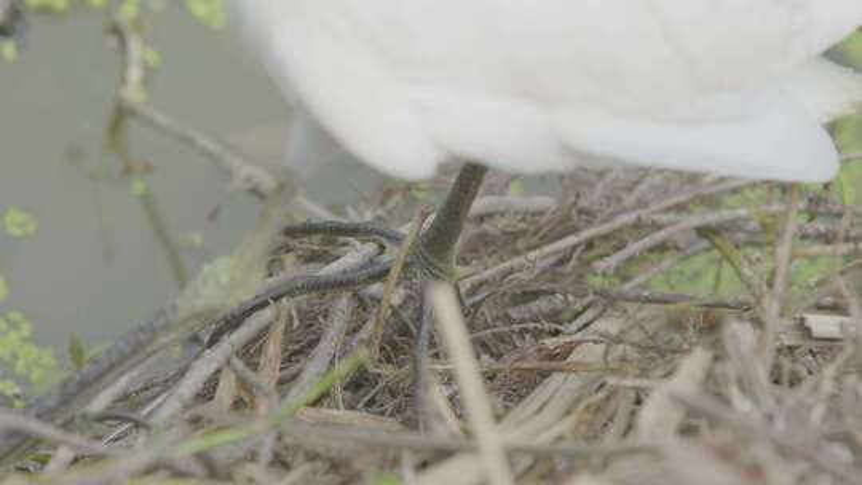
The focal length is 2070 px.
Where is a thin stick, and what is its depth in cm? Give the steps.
Position in the image: (599, 232)
Edges: (462, 283), (749, 181)
Span in the image = sqrt((749 - 462)^2 + (283 - 181)^2) = 305 px
Physical span: about 22.0 cm
Distance = focal length * physical span / span in the image = 2070 * 22.0 / 305 = 149.3 cm
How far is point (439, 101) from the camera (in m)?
1.158
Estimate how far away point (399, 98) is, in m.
1.159
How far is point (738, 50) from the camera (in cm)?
123.4
